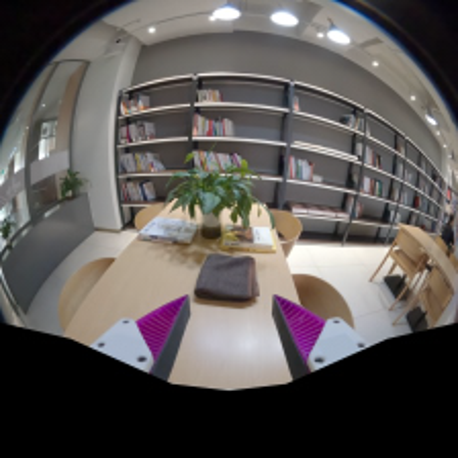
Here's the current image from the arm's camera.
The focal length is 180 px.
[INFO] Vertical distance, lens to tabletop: 40.9 centimetres
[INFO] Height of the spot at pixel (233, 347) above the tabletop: 0.0 centimetres
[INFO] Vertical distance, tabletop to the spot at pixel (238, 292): 2.7 centimetres
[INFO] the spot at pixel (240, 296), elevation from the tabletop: 2.4 centimetres
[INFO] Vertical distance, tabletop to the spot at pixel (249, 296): 2.5 centimetres
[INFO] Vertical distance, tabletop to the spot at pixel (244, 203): 21.9 centimetres
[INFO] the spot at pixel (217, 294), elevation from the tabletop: 2.6 centimetres
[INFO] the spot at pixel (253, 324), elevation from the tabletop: 0.0 centimetres
